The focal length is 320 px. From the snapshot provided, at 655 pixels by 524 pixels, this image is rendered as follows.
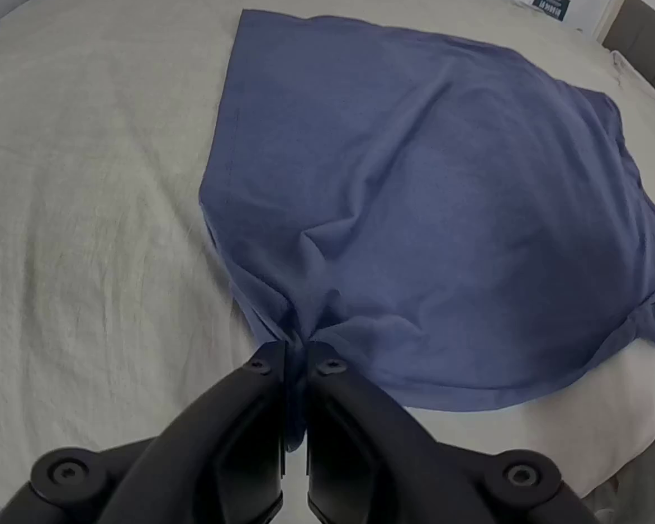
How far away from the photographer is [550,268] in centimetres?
24.6

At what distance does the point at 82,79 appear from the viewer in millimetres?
251

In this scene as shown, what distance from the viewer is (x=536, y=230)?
0.26m

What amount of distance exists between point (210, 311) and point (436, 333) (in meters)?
0.15

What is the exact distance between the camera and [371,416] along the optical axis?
73 mm

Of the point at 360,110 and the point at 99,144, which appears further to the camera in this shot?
the point at 360,110

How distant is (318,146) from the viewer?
0.848ft

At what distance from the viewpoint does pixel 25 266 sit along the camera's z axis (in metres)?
0.17

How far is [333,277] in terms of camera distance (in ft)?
0.69

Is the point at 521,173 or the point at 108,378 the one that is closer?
the point at 108,378

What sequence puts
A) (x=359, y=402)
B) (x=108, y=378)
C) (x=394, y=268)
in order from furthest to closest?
(x=394, y=268), (x=108, y=378), (x=359, y=402)

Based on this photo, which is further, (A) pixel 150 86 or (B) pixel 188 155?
(A) pixel 150 86

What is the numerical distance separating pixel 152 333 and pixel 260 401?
137mm

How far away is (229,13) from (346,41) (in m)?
0.19

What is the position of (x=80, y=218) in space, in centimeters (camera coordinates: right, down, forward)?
(-19.2, -2.7, 19.6)

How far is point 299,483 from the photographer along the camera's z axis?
16.7 cm

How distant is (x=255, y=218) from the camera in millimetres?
221

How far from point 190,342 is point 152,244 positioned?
0.248 ft

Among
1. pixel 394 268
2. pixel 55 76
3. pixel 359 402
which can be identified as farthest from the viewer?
pixel 55 76

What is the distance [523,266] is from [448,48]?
13.36 inches

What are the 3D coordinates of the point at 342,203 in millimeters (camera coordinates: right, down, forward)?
(11, -44, 237)

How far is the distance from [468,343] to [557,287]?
4.38 inches

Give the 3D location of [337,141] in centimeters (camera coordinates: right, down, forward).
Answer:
(1.0, -10.6, 26.5)
